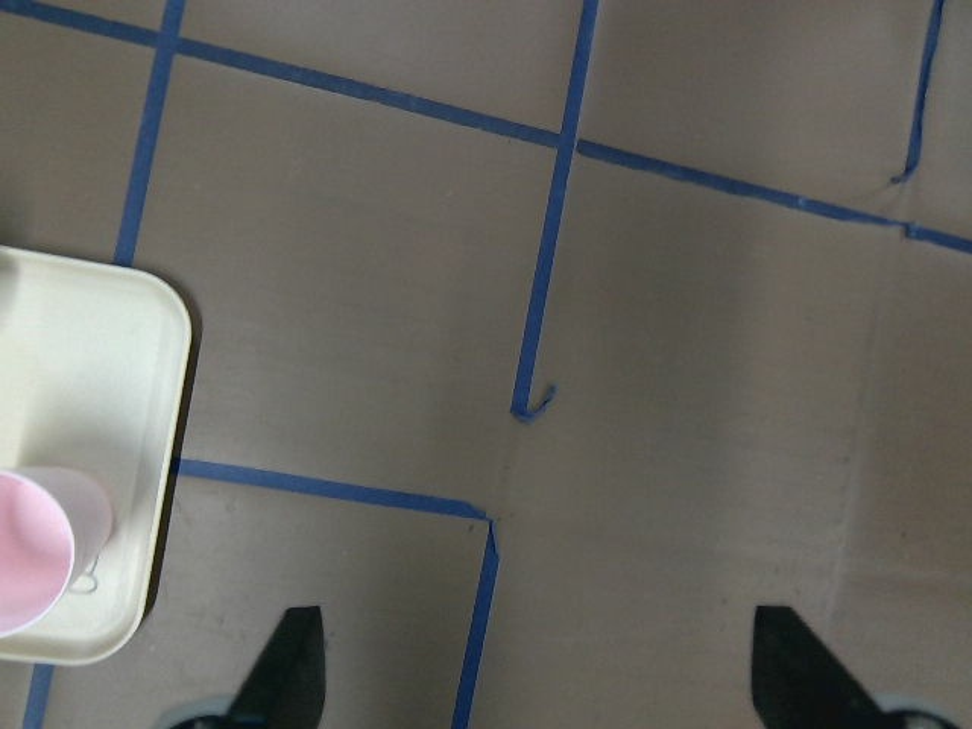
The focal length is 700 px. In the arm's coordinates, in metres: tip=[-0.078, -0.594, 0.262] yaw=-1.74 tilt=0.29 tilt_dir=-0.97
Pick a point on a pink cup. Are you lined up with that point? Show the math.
Pink cup: at (38, 539)
Where the gripper would land: (420, 503)
Offset right in the image ≈ -0.211 m
Offset up in the image ≈ -0.012 m
Image right, in the arm's axes = (cos(yaw), sin(yaw)) = (cos(-1.74), sin(-1.74)) = (-0.168, -0.986)
Image up, in the arm's axes = (-sin(yaw), cos(yaw)) = (0.986, -0.168)
Move = offset right · image right + offset up · image up = -0.211 · (-0.168, -0.986) + (-0.012) · (0.986, -0.168) = (0.024, 0.210) m
New position = tip + move = (-0.078, -0.594) + (0.024, 0.210) = (-0.054, -0.384) m
Distance to move = √(0.024² + 0.210²) = 0.211 m
Lined up (within 0.02 m)? 0.211 ≥ 0.02, so no
